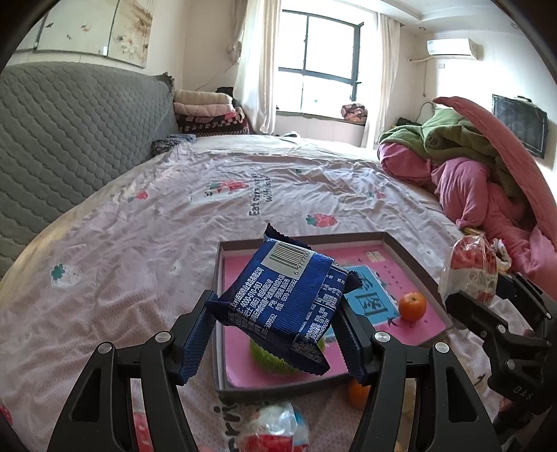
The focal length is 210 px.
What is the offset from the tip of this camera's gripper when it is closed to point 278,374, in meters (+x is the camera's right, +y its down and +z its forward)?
(0.004, 0.099, 0.050)

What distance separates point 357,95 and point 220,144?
2.98 m

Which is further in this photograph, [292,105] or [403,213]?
[292,105]

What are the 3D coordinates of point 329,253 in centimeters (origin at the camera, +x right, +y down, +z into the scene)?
(9.2, 2.5, 35.4)

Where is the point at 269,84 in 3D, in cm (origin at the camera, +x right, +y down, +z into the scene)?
(-6.6, -183.4, 207.5)

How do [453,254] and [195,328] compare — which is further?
[453,254]

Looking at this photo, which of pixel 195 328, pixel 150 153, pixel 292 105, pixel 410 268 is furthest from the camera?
pixel 292 105

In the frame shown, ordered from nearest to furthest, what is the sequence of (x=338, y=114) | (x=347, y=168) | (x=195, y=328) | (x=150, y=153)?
(x=195, y=328)
(x=347, y=168)
(x=150, y=153)
(x=338, y=114)

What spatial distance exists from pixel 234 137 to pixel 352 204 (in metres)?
1.23

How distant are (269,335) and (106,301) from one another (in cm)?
26.4

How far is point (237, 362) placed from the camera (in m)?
0.19

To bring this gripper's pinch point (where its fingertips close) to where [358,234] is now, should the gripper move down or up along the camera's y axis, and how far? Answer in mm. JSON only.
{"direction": "up", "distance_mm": 42}

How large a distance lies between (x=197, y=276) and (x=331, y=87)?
3.69m

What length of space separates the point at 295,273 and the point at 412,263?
294 mm

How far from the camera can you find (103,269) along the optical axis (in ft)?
0.87

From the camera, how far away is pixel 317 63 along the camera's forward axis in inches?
100.33

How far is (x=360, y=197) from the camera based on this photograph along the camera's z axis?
1.887ft

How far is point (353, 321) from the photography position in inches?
3.40

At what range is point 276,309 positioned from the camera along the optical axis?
0.301 ft

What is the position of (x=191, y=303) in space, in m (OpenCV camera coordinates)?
(-0.106, 0.082, 0.251)

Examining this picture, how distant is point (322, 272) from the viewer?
0.10 metres

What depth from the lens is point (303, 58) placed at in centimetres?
249.3

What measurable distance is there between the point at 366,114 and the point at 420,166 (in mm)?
2343

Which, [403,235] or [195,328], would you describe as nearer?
[195,328]

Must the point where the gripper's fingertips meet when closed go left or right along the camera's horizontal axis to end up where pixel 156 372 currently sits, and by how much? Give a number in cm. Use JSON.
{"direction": "left", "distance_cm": 3.8}

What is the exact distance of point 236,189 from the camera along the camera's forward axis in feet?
1.82

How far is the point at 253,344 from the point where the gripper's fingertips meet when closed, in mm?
93
